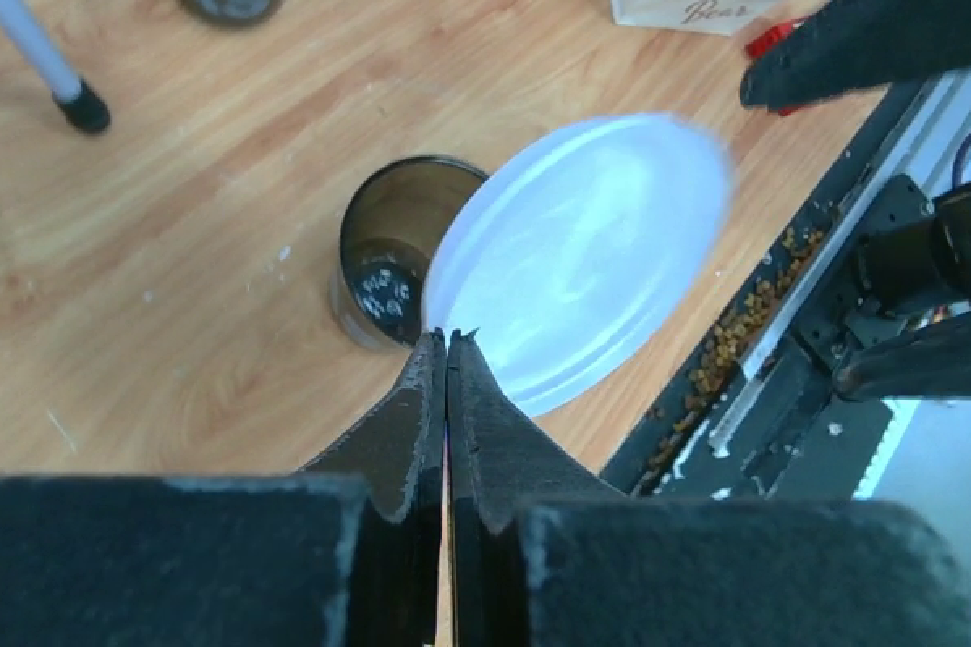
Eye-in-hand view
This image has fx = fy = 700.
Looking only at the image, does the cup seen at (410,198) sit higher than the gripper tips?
Yes
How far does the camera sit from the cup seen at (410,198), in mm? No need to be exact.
Roughly 336 millimetres
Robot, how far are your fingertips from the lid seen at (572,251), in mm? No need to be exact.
Roughly 44 millimetres
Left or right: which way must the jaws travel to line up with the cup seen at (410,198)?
Left
